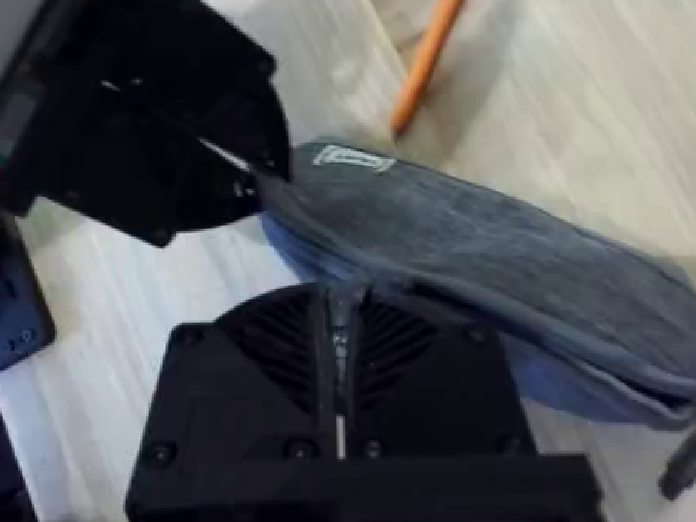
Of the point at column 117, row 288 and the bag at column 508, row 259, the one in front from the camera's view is the bag at column 508, row 259.
